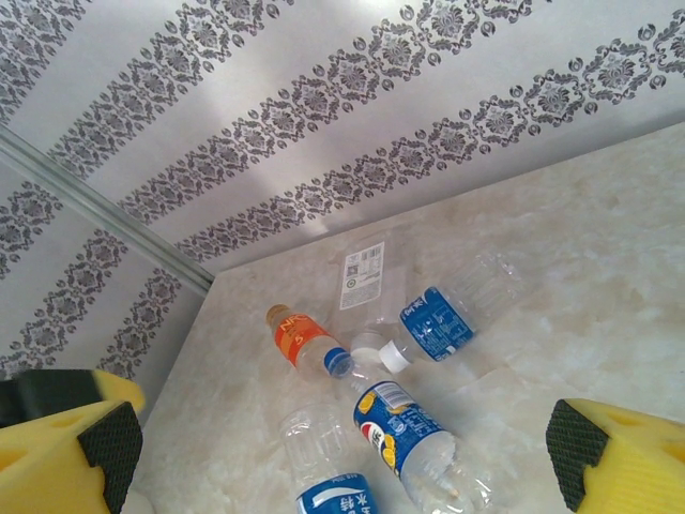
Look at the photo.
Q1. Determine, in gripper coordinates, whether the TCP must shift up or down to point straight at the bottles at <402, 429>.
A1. down

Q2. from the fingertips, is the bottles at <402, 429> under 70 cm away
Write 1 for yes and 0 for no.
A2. 1

